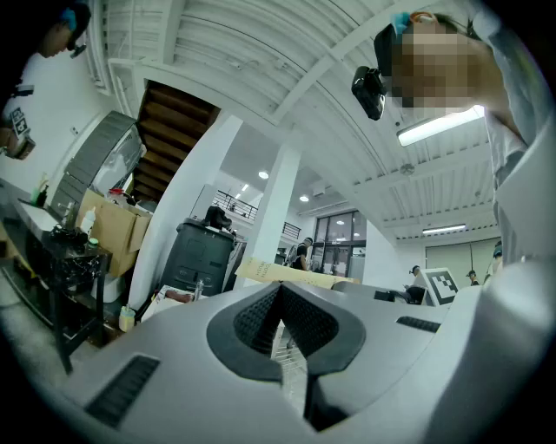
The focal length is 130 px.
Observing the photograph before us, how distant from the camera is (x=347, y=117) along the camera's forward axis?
1.285m

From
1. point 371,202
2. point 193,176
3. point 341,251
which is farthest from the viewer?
point 341,251

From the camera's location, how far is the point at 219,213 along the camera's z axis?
4.280 feet

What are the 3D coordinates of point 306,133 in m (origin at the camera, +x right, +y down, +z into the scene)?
(0.396, -1.271, 1.698)

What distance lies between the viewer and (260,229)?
1116 mm

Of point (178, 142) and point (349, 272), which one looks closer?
point (178, 142)

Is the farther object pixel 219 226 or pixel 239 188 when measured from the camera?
pixel 239 188

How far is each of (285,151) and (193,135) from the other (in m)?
1.574

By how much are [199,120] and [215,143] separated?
0.623 metres

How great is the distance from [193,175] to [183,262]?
90.2cm

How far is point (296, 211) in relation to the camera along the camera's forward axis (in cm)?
937.9

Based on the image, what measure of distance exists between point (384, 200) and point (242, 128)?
4943 millimetres

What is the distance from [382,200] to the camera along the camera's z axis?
8.482ft

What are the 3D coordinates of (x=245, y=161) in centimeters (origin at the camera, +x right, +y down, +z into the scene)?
(-157.2, -270.7, 572.1)

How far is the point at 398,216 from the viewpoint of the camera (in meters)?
2.927

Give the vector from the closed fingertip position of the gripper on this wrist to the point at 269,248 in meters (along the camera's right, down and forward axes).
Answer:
(-0.090, 0.201, 1.018)

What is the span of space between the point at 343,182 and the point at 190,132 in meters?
2.702

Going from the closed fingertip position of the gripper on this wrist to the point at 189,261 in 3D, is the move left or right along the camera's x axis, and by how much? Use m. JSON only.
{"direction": "left", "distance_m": 0.812}

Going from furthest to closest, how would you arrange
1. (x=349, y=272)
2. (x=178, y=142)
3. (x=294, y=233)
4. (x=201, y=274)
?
1. (x=294, y=233)
2. (x=349, y=272)
3. (x=178, y=142)
4. (x=201, y=274)

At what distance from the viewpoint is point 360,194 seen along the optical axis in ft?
8.265

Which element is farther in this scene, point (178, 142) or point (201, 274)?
point (178, 142)

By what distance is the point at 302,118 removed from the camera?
58.42 inches

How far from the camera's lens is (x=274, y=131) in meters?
1.517

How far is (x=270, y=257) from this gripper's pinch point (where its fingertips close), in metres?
1.051

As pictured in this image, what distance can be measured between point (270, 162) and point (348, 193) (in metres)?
4.185

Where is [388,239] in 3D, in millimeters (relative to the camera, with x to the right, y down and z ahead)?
(3958, 735, 3903)

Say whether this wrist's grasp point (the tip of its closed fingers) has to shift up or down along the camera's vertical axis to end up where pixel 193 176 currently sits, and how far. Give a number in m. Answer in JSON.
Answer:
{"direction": "up", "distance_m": 0.526}
